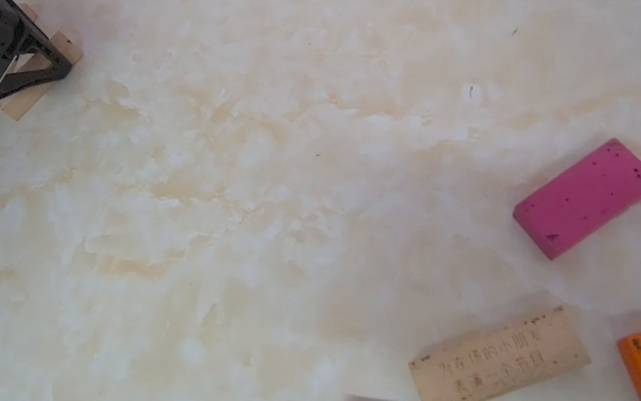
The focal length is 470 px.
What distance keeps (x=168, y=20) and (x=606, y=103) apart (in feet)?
1.052

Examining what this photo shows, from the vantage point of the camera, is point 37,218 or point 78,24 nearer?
point 37,218

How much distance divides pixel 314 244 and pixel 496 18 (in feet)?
0.594

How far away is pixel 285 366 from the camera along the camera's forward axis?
25.6 centimetres

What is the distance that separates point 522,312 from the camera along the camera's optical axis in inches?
9.42

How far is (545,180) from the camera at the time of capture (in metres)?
0.261

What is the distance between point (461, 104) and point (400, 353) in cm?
14.2

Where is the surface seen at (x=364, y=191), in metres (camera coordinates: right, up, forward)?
(0.026, 0.006, 0.283)

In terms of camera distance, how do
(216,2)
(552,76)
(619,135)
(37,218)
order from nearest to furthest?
(619,135)
(552,76)
(37,218)
(216,2)

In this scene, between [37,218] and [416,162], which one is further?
[37,218]

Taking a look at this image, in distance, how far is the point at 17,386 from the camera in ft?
0.945

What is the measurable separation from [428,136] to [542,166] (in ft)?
0.210

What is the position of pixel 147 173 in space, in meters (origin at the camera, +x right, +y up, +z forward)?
(-0.122, 0.018, 0.326)

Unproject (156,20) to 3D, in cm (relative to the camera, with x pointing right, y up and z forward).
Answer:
(-13.8, 14.1, 38.5)

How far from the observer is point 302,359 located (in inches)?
10.06

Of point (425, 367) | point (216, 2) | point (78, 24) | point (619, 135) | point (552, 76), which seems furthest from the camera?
point (78, 24)

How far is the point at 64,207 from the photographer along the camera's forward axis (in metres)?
0.332

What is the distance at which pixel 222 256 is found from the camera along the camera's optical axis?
0.949 feet

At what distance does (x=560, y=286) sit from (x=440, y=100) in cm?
12.0

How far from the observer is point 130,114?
35.1 cm

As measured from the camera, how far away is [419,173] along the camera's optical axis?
280mm

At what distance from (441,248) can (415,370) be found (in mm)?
64

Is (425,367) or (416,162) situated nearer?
(425,367)
